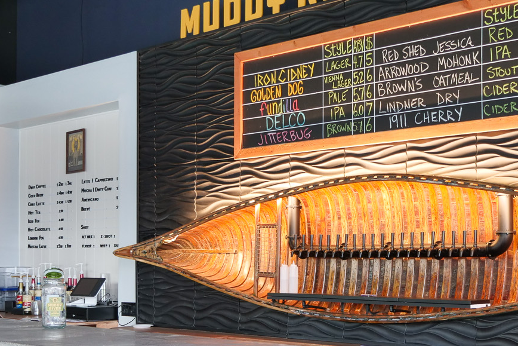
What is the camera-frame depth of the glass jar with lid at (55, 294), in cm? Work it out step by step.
Edge pixels: (53, 268), (53, 328)
Physical span across the line of sight ≈ 31.1 cm
Span in the image = 328 - 268 = 60 px
Focal length ≈ 850 px
Distance from the camera = focal length · physical span / span in the image = 850 · 31.1 / 60 = 440.6 cm
